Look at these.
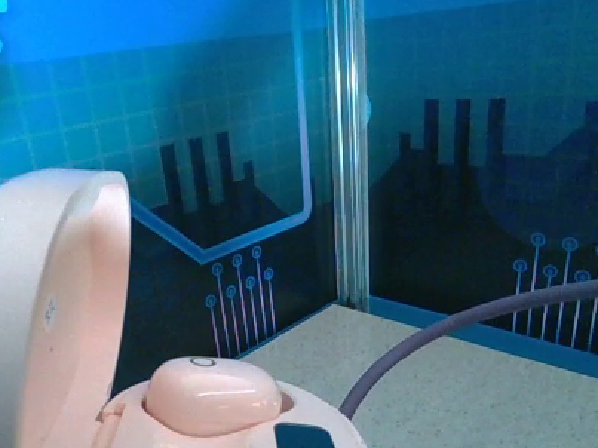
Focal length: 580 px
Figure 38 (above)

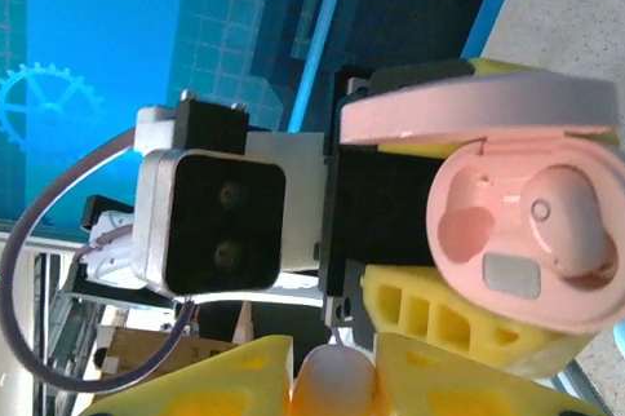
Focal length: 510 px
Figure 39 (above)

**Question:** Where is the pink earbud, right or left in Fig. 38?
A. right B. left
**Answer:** B.

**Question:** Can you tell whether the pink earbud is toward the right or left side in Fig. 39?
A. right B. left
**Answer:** A.

